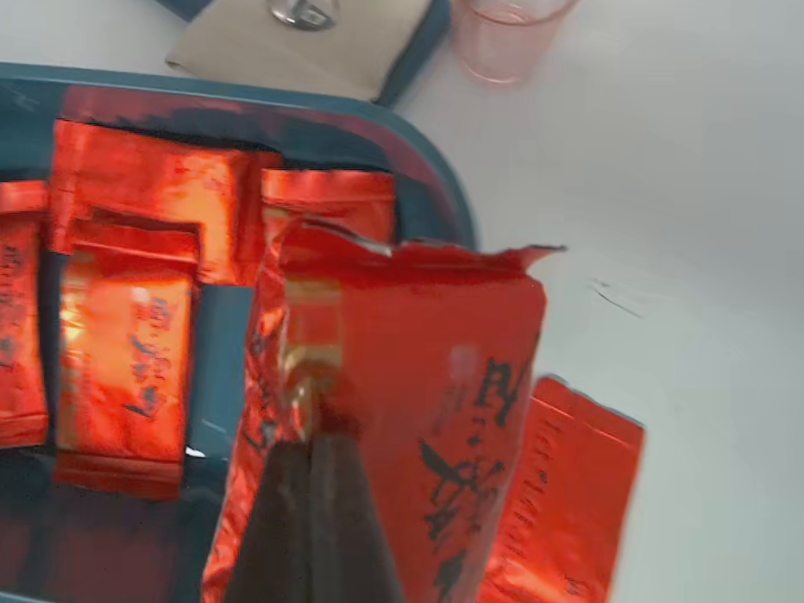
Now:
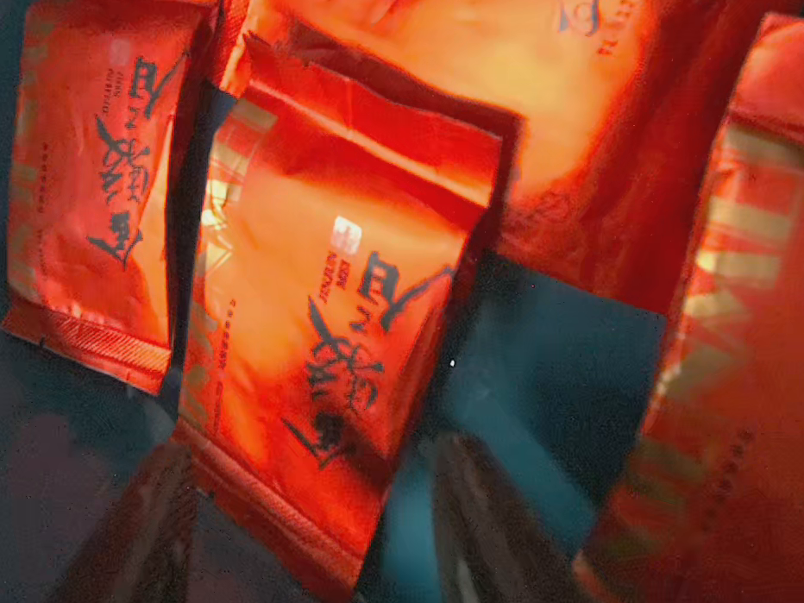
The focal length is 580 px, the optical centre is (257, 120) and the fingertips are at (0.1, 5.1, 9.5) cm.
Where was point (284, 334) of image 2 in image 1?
[119, 356]
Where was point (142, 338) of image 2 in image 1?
[25, 414]
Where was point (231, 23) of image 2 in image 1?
[56, 216]
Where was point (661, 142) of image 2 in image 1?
[250, 221]
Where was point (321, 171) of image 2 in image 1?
[123, 271]
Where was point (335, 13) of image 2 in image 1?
[113, 199]
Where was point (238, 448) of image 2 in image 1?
[101, 442]
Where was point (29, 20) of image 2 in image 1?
out of view
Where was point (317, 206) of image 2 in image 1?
[124, 287]
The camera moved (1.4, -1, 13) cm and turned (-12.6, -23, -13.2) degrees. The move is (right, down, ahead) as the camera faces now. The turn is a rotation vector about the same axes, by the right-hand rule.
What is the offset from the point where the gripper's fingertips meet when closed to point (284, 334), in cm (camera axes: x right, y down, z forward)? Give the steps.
Same point in image 1: (119, 356)
Lens distortion: small, but non-square pixels can throw off triangulation
Estimated depth: about 11.1 cm
Right of the camera: about 0.5 cm
Down from the camera: about 3.8 cm
Offset = (right, down, depth) - fingertips = (0.5, 3.8, 11.1) - (0.1, 5.1, 9.5) = (0.4, -1.3, 1.6) cm
Between the fingers? no
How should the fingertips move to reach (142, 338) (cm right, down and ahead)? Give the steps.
Same point in image 1: (25, 414)
Lens distortion: small, but non-square pixels can throw off triangulation
Estimated depth: about 14.8 cm
Right of the camera: about -3.0 cm
Down from the camera: about 5.2 cm
Offset = (right, down, depth) - fingertips = (-3.0, 5.2, 14.8) - (0.1, 5.1, 9.5) = (-3.1, 0.1, 5.3) cm
Between the fingers? no
